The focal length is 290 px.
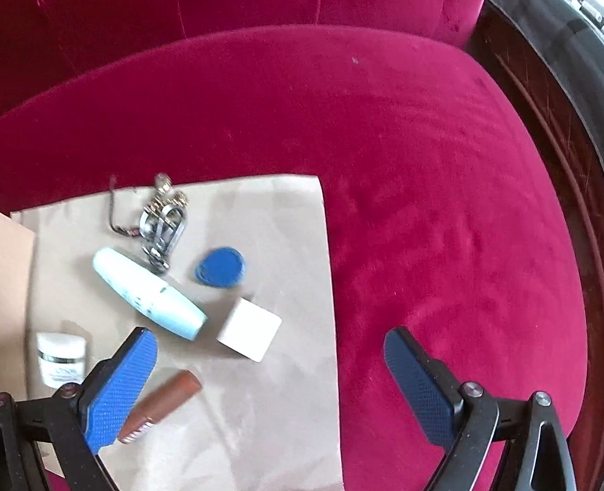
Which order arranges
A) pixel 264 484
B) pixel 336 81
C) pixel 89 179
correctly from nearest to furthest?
pixel 264 484
pixel 89 179
pixel 336 81

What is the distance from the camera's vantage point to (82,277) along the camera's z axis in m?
0.168

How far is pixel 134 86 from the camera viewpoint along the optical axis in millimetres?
218

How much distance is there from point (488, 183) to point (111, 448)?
0.378 m

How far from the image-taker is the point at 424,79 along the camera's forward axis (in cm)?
24.6

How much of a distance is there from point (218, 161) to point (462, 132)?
0.745ft

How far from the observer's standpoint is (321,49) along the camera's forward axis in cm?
24.6

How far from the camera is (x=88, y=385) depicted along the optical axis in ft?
0.192

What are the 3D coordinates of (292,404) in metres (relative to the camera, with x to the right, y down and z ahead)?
(-0.004, 0.101, 0.160)

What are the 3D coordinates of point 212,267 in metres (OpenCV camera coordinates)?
(-0.059, 0.015, 0.178)

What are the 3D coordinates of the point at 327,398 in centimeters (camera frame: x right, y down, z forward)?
(1.8, 9.9, 16.3)

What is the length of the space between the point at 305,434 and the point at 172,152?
22.9cm

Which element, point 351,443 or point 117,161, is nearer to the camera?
point 351,443

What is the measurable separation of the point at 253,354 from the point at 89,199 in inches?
7.17

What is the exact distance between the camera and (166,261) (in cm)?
17.7

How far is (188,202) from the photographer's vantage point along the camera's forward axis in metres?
0.191

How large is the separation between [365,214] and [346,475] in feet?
0.613

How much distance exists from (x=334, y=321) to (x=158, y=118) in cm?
22.1

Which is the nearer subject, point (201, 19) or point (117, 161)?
point (117, 161)

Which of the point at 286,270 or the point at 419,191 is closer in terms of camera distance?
the point at 286,270

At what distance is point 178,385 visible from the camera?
0.489ft

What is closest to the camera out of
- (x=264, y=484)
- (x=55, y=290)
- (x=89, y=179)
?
(x=264, y=484)

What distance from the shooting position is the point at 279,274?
0.602 ft
